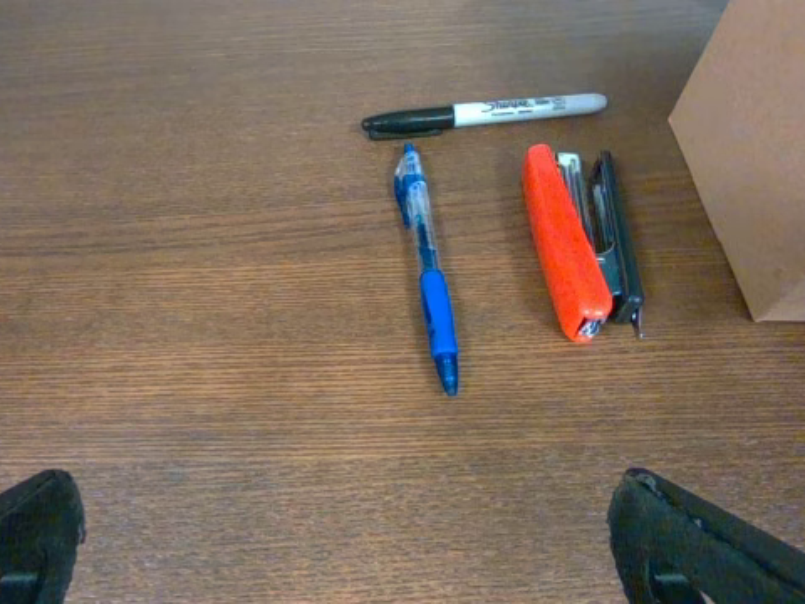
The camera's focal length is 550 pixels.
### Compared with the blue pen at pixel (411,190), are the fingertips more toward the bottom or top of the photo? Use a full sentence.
The fingertips are closer to the bottom edge than the blue pen at pixel (411,190).

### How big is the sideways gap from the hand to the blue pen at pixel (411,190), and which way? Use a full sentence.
The left/right gap between the gripper fingers and the blue pen measures 3.0 cm right.

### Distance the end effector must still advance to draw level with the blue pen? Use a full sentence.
Only counting the approach direction, the blue pen is forward of the fingertip plane by 19.8 cm.

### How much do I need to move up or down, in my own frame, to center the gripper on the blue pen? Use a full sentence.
Viewed through the wrist-mounted camera, the blue pen is displaced vertically from the gripper's boresight by 0.3 cm up.

